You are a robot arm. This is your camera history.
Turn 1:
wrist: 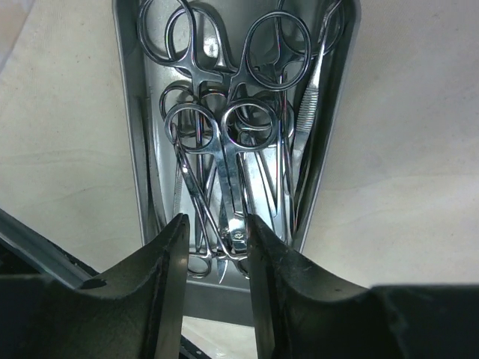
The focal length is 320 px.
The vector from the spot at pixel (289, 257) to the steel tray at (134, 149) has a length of eleven centimetres.
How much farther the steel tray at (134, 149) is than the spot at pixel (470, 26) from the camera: four centimetres.
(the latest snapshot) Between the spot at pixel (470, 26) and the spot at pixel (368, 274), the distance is fifteen centimetres.
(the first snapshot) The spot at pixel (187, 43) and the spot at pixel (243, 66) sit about three centimetres from each other.
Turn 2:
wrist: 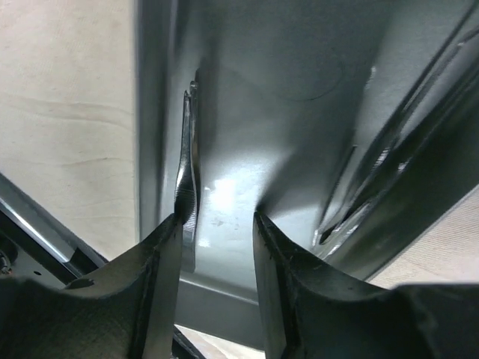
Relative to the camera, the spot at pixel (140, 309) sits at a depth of seven centimetres.
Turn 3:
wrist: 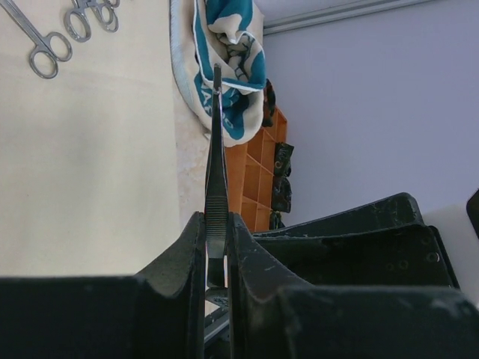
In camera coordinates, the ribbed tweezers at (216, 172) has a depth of fourteen centimetres.
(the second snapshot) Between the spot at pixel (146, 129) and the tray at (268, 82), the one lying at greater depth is the spot at pixel (146, 129).
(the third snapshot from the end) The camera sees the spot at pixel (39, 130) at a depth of seventeen centimetres.
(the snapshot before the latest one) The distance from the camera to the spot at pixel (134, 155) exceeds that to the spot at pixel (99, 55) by three centimetres.
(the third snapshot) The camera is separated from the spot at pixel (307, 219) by eighty-six centimetres.
